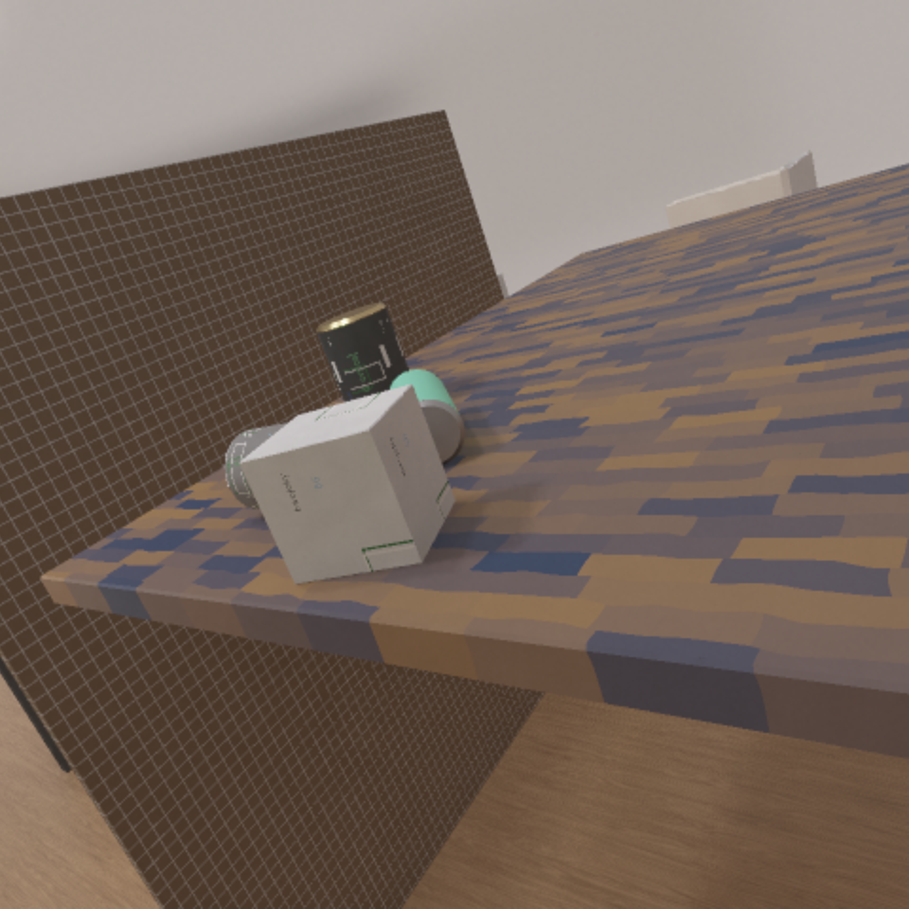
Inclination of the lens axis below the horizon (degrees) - 18 degrees
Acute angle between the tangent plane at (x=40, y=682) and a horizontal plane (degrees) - 90 degrees
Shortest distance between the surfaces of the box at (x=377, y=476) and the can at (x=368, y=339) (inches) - 8.9 in
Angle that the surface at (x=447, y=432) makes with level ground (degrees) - 90 degrees
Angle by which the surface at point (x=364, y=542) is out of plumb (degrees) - 0 degrees
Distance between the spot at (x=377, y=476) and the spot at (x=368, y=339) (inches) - 12.8 in
